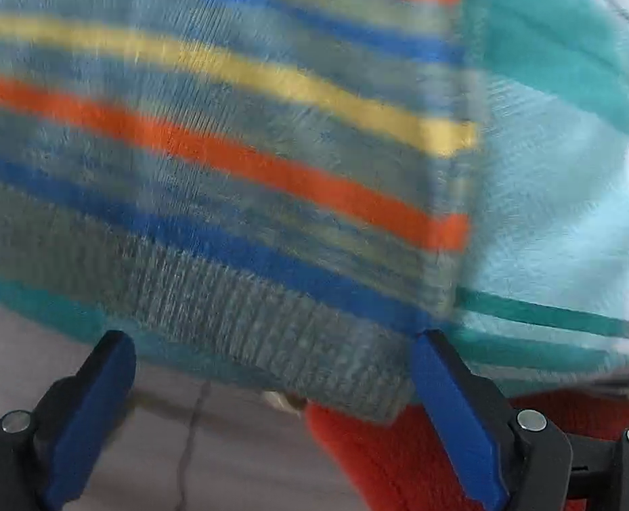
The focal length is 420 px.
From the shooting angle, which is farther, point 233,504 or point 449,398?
point 233,504

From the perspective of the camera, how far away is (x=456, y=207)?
4.53 inches

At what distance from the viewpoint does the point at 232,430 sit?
552mm

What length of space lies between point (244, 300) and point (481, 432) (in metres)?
0.07

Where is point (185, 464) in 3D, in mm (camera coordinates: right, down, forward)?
(-180, 311, 536)

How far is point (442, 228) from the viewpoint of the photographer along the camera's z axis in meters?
0.12

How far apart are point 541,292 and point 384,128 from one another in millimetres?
71

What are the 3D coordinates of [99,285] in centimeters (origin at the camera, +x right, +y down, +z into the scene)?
(-6.3, 1.0, 11.2)

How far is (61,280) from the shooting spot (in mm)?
111

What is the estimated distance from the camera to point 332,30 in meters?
0.11

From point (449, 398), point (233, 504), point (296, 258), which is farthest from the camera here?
point (233, 504)

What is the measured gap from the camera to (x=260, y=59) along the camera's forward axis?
0.11 m

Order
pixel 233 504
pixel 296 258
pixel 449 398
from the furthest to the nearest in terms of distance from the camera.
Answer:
pixel 233 504 > pixel 296 258 > pixel 449 398

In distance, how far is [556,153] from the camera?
0.397ft

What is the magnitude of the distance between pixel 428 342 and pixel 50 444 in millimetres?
89

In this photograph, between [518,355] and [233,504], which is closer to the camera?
[518,355]

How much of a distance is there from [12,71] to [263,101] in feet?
0.27

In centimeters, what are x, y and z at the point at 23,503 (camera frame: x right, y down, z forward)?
(-4.3, 4.0, 4.4)

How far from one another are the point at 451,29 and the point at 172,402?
56.5 cm

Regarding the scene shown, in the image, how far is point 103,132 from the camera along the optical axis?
102 millimetres

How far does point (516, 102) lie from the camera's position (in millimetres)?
122

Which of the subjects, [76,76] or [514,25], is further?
[514,25]

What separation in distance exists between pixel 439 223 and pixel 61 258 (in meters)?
0.11
